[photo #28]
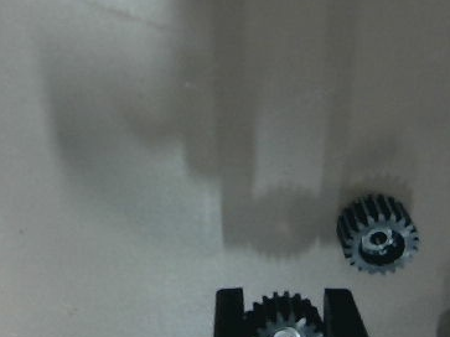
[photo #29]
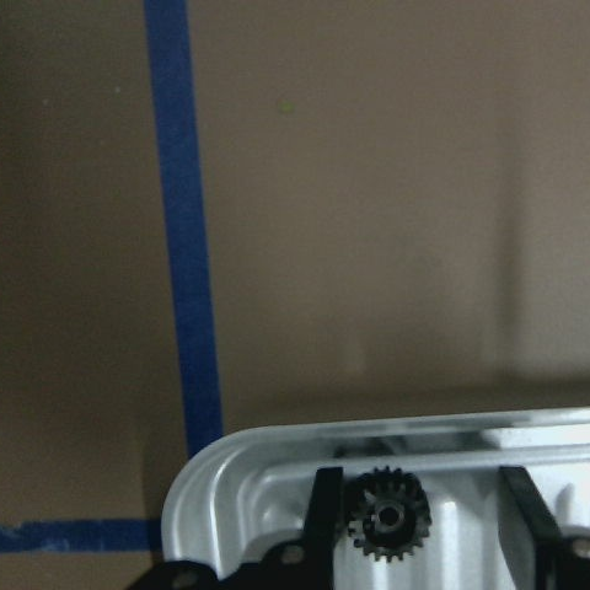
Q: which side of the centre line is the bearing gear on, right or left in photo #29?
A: right
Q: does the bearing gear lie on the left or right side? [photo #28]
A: right
